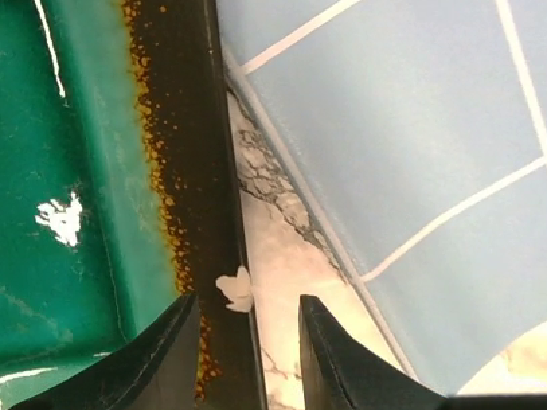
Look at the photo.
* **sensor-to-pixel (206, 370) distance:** 7.0 in.
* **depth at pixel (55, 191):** 6.3 in.
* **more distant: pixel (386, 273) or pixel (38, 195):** Pixel (386, 273).
